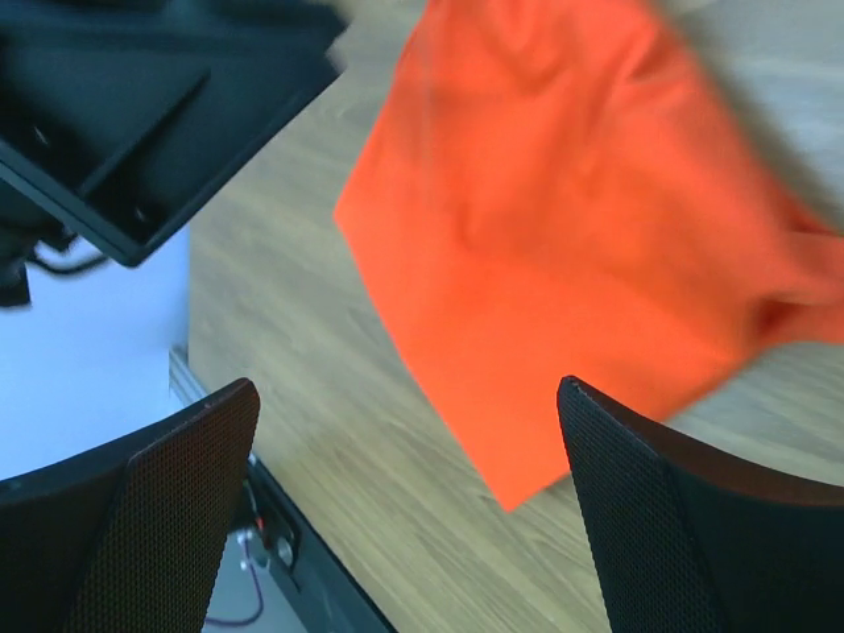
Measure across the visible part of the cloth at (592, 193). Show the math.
Physical size ≈ 20.9 cm
Edges: (374, 303), (734, 122)
Size in the image = √((734 − 374)² + (303 − 122)²) = 403 px
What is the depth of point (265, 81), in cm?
14.1
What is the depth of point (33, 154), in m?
0.133
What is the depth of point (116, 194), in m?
0.148
